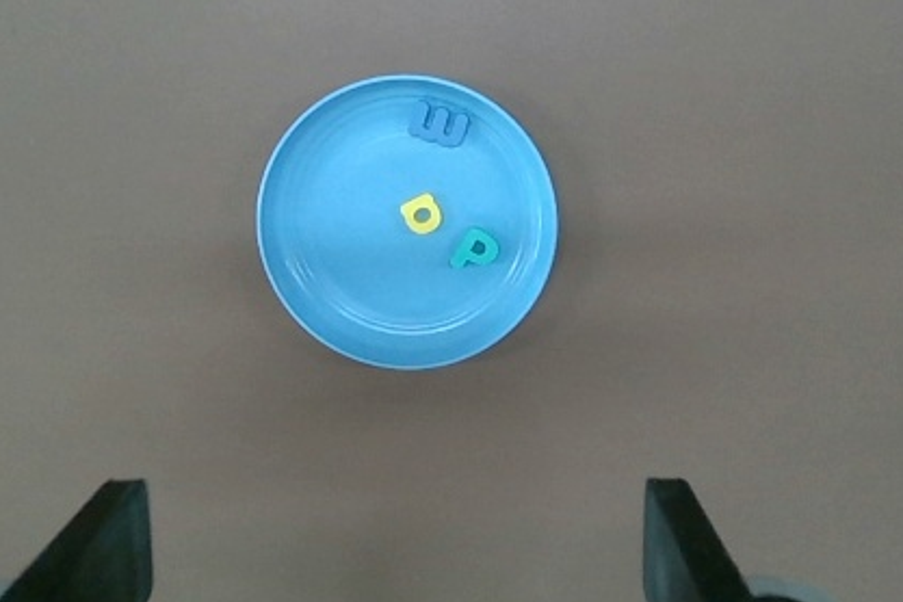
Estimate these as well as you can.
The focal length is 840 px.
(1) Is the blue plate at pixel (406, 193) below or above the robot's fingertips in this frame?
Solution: above
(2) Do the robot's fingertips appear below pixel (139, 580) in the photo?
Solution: no
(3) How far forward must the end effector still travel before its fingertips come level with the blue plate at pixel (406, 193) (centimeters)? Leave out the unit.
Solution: 40.9
